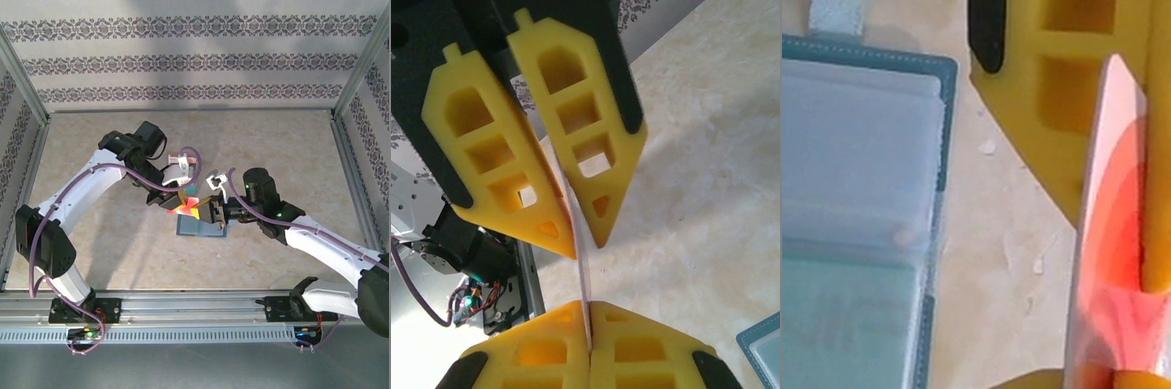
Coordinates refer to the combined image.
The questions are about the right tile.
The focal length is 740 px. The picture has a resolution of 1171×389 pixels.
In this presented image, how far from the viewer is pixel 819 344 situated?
11.30 inches

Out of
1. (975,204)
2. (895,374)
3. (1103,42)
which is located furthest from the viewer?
(975,204)

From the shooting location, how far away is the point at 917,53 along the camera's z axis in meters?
0.315

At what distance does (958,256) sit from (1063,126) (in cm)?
21.4

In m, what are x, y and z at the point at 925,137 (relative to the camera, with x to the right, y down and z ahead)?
(-0.020, -0.024, 0.308)

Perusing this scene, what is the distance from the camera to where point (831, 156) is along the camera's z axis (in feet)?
0.988

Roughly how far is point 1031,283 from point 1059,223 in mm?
28

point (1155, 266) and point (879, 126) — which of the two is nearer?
point (1155, 266)

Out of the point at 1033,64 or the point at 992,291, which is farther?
the point at 992,291

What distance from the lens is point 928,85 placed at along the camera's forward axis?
0.311 meters

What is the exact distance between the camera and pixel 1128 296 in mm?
91

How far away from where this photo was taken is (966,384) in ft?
0.983

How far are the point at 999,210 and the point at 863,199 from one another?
0.056m

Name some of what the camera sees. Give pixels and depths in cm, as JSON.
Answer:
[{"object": "red-and-white card", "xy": [1103, 294], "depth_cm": 7.9}, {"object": "card holder", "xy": [797, 42], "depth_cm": 31.0}]

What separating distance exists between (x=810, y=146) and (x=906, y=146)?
37 mm

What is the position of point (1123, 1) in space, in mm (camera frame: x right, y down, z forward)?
(18, -23, 85)

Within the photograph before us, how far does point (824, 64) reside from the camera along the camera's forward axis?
0.307 metres

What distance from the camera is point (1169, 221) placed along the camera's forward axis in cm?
9.2
